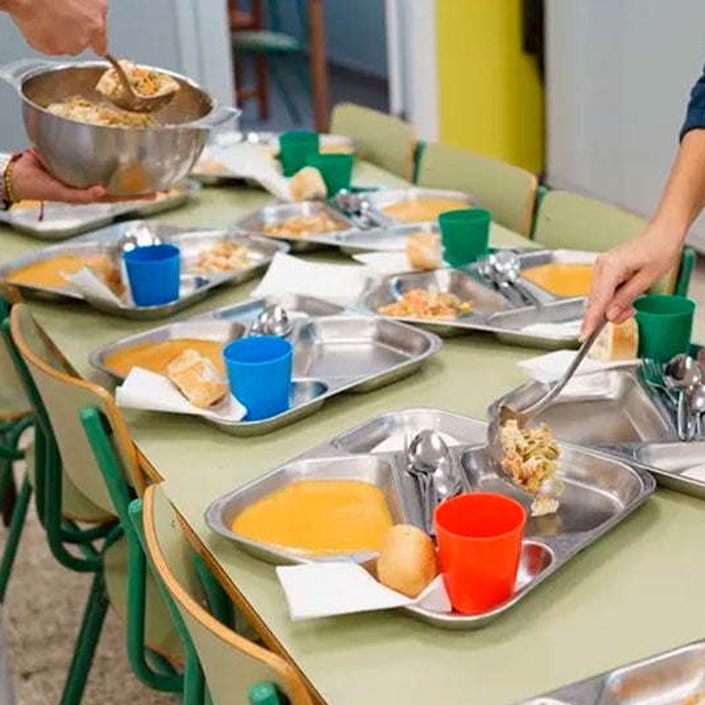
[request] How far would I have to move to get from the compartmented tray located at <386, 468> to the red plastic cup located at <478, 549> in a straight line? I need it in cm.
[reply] 26.9cm
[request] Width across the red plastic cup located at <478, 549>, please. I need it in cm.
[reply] 6.1cm
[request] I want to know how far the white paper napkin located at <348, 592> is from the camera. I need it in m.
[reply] 1.457m
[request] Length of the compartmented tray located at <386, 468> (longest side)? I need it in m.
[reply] 0.365m
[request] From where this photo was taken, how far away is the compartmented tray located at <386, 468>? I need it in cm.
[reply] 168.1cm
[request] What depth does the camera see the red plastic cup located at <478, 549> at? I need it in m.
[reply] 1.431m
